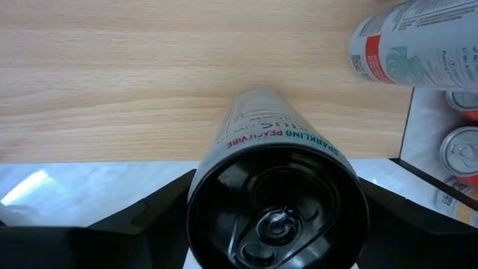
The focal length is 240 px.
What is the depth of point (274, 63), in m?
0.207
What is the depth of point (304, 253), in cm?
7.8
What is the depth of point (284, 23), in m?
0.198
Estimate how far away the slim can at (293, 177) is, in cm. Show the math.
Actual size ≈ 4.9 cm
Opposite edges: (194, 177), (356, 177)
Apparent size = 356 − 194 = 162 px
Distance from the camera = focal length × actual size / apparent size = 240 × 4.9 / 162 = 7.3 cm
